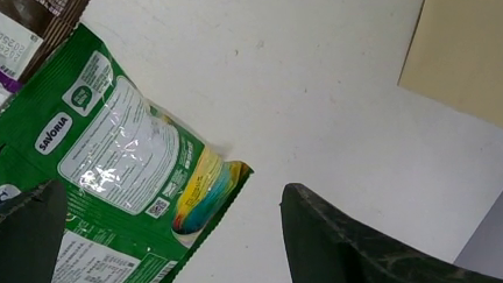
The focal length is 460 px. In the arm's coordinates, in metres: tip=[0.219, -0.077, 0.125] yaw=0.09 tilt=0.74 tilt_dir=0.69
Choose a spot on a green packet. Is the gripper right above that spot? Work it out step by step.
Green packet: pixel (151, 191)
Going straight down, the gripper lands at: (62, 102)
Offset right in the picture ≈ 0.037 m
Offset up in the picture ≈ -0.057 m
Picture right, in the arm's axes = (cos(yaw), sin(yaw)) = (cos(0.09), sin(0.09)) = (0.996, 0.090)
Picture up, in the arm's axes = (-sin(yaw), cos(yaw)) = (-0.090, 0.996)
Move = offset right * picture right + offset up * picture up = 0.037 * (0.996, 0.090) + (-0.057) * (-0.090, 0.996) = (0.042, -0.053) m
New position = tip + move = (0.219, -0.077) + (0.042, -0.053) = (0.261, -0.130) m
Distance to move = sqrt(0.042^2 + (-0.053)^2) = 0.068 m
Lined up (within 0.02 m)? 0.068 >= 0.02, so no
